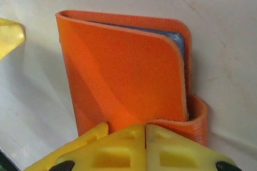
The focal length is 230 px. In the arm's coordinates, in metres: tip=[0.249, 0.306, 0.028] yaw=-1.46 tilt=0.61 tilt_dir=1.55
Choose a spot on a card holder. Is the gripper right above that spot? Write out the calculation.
Card holder: at (120, 76)
Going straight down, the gripper lands at: (167, 114)
Error right in the image ≈ -0.015 m
Error up in the image ≈ 0.021 m
Image right, in the arm's axes = (cos(yaw), sin(yaw)) = (cos(-1.46), sin(-1.46)) = (0.111, -0.994)
Image up, in the arm's axes = (-sin(yaw), cos(yaw)) = (0.994, 0.111)
Move = error right × image right + error up × image up = -0.015 × (0.111, -0.994) + 0.021 × (0.994, 0.111) = (0.019, 0.017) m
Goal = tip + move = (0.249, 0.306) + (0.019, 0.017) = (0.268, 0.323) m
Distance to move = √(0.019² + 0.017²) = 0.025 m
Lined up (within 0.02 m)? 0.025 ≥ 0.02, so no
